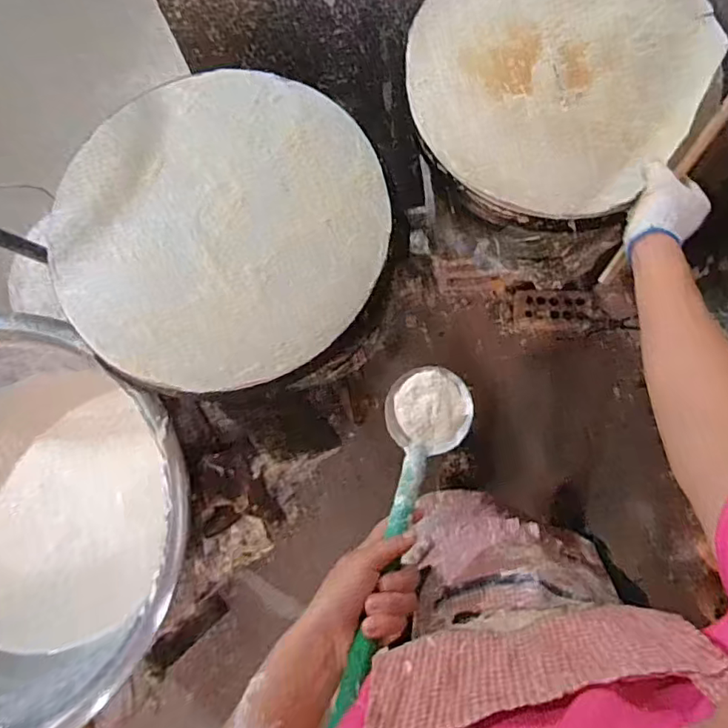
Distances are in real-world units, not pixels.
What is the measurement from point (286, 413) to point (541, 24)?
3.028 feet

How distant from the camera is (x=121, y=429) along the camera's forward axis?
2.611 feet

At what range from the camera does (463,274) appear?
128.1 centimetres

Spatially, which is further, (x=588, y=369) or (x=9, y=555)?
(x=588, y=369)

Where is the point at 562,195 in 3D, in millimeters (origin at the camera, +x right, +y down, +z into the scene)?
(225, -191, 561)

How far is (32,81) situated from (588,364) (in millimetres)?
1659

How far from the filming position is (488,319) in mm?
1287

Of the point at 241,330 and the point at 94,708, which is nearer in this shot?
the point at 241,330

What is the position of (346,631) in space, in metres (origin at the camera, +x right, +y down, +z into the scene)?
(-0.008, 0.195, 0.450)

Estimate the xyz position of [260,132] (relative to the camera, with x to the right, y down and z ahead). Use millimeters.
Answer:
(-114, -260, 587)

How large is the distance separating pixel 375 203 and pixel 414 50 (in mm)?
195

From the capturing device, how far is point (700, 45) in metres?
0.525

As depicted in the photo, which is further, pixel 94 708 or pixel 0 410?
pixel 0 410

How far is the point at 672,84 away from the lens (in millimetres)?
534

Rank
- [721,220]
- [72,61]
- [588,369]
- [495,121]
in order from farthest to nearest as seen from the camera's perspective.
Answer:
[72,61] > [588,369] > [721,220] > [495,121]

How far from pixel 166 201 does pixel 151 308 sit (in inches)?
4.49

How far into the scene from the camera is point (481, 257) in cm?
86.5

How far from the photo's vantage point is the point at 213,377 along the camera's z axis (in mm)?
576

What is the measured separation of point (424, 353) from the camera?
4.320ft

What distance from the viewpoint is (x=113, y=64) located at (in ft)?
5.253

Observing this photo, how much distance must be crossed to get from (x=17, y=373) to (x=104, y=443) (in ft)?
0.482

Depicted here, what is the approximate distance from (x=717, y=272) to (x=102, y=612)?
927mm

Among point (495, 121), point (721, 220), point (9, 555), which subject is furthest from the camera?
point (9, 555)
